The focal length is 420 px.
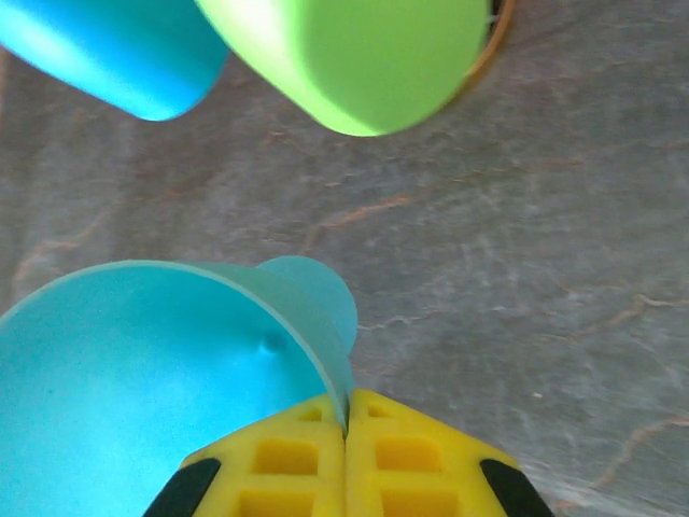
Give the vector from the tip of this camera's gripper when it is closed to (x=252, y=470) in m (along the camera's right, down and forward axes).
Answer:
(-0.015, -0.003, -0.030)

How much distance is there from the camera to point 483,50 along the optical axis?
26.6cm

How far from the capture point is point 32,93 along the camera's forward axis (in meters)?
0.515

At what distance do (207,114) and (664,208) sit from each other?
362 mm

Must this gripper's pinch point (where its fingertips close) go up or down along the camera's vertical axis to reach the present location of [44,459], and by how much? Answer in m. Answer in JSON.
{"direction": "down", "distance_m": 0.018}

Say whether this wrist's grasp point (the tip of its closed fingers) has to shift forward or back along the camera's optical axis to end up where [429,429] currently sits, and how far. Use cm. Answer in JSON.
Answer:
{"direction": "back", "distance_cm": 2.1}

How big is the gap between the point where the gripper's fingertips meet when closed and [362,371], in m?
0.217

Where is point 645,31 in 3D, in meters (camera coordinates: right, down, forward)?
(0.176, -0.133, 0.248)

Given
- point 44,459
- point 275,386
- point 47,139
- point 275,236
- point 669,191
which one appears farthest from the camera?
point 47,139

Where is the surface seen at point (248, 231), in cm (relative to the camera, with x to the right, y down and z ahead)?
(-8.6, -2.0, 35.9)

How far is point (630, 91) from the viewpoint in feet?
0.816

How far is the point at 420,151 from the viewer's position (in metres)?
0.300

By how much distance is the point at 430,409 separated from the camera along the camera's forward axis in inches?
11.12

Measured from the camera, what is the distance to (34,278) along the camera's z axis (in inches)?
18.99

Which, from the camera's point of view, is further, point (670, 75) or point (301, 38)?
point (670, 75)

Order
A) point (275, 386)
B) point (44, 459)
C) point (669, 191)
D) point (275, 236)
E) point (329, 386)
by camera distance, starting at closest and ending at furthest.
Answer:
point (329, 386)
point (44, 459)
point (275, 386)
point (669, 191)
point (275, 236)

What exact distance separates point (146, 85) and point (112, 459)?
14.8cm

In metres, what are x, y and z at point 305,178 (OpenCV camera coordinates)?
(-0.035, -0.062, 0.339)

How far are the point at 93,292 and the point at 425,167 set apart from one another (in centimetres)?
23.6

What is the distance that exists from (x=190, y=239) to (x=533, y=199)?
290 mm

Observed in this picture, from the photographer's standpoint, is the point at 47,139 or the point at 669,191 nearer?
the point at 669,191

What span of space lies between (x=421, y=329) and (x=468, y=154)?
12.3 centimetres

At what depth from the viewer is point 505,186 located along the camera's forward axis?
27.4cm

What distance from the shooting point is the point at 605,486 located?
238 millimetres

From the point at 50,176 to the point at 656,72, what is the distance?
58.2 cm

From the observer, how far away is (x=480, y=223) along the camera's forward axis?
10.98 inches

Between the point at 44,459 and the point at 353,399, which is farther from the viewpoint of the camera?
the point at 44,459
